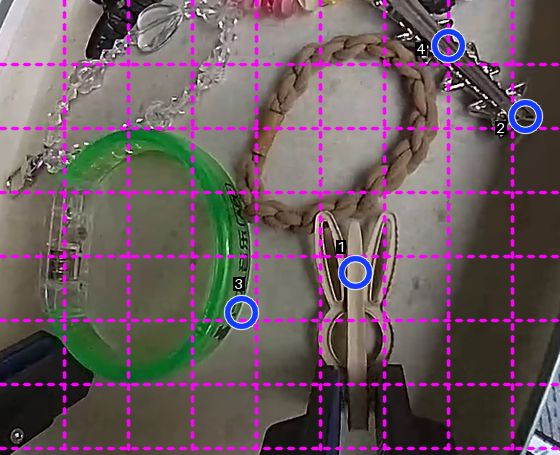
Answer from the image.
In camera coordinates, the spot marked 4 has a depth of 123 millimeters.
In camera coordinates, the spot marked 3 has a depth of 142 millimeters.
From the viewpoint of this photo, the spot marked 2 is 116 millimeters away.
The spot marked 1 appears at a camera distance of 127 millimeters.
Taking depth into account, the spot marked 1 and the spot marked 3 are 37 millimeters apart.
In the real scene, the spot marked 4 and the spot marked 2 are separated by 28 millimeters, point to point.
